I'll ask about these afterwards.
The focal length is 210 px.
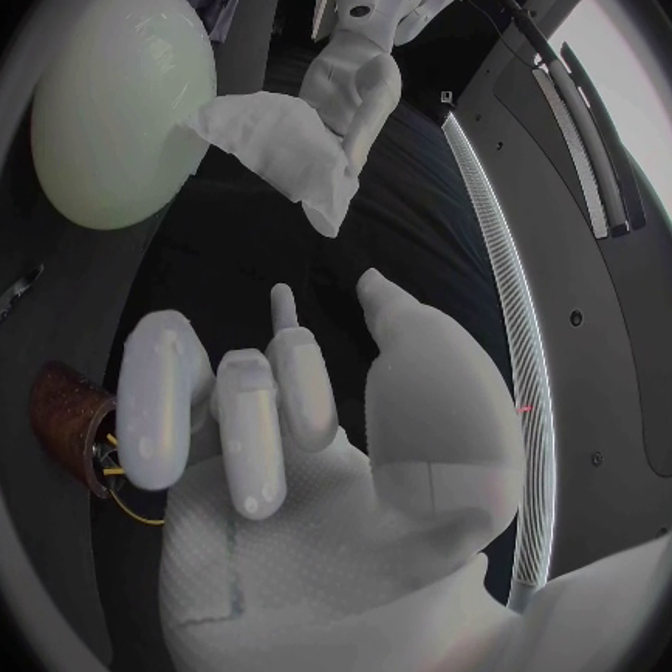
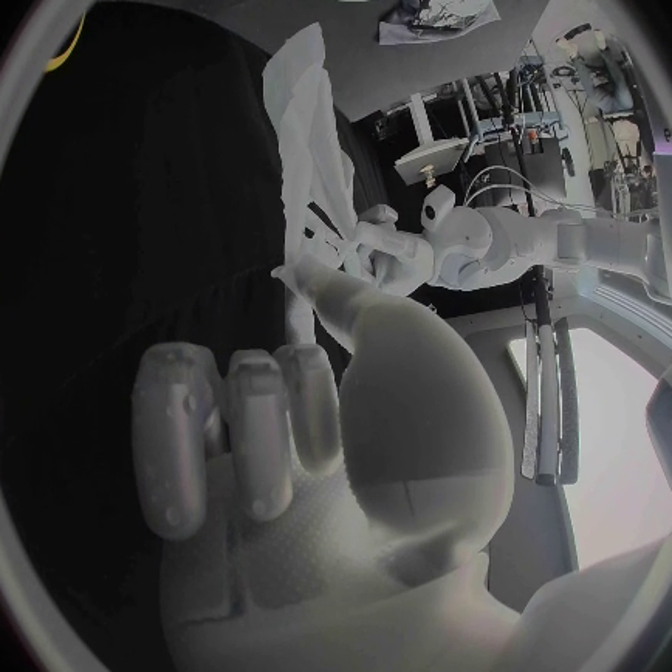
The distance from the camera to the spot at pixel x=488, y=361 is 72.3 inches.
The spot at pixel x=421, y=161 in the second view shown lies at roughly 52.7 inches from the camera.
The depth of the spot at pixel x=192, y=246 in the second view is 15.5 inches.
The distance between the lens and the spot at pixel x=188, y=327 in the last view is 15.1 inches.
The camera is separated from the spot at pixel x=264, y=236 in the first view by 25.5 inches.
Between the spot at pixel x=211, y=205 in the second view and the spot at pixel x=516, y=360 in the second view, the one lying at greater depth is the spot at pixel x=516, y=360 in the second view.
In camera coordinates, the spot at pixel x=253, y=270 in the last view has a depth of 22.1 inches.
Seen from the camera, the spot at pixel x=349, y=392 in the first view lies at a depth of 24.4 inches.
